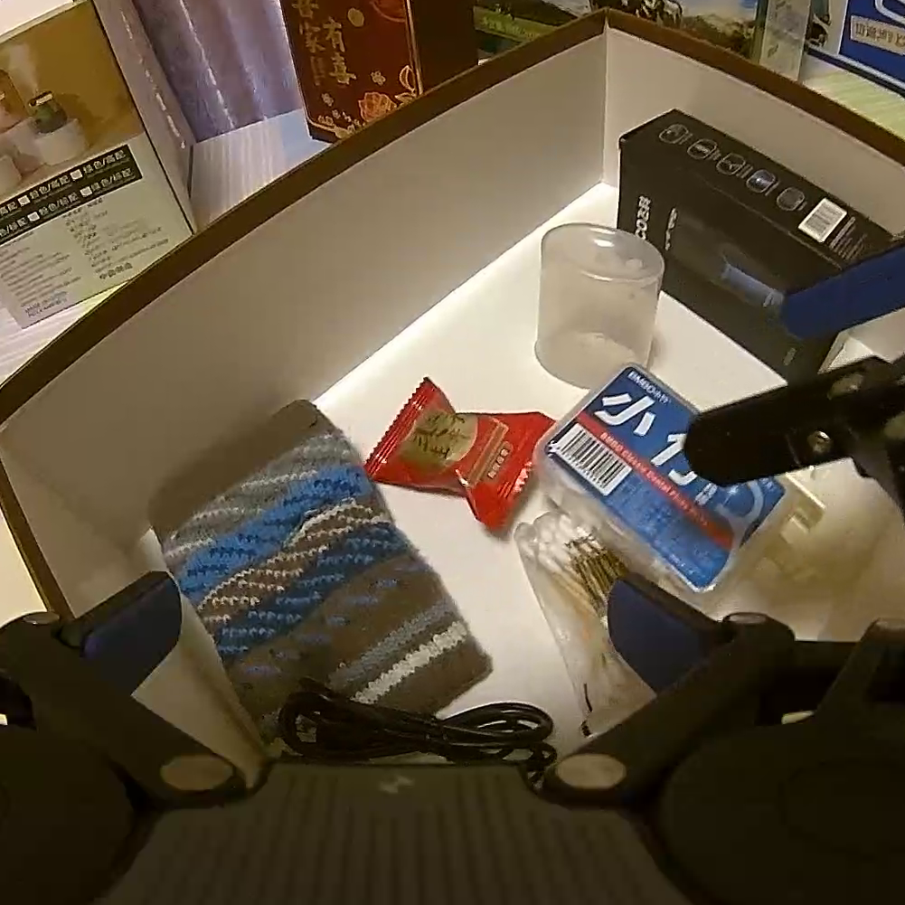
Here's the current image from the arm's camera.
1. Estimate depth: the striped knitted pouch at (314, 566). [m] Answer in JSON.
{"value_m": 0.25}
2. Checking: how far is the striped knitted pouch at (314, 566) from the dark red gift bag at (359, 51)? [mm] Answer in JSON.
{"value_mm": 291}
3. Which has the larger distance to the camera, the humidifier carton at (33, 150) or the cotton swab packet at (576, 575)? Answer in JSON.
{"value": "humidifier carton"}
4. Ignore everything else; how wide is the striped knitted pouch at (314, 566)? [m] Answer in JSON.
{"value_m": 0.08}
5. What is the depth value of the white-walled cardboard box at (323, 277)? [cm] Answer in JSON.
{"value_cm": 27}
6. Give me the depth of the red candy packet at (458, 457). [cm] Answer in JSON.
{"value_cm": 26}
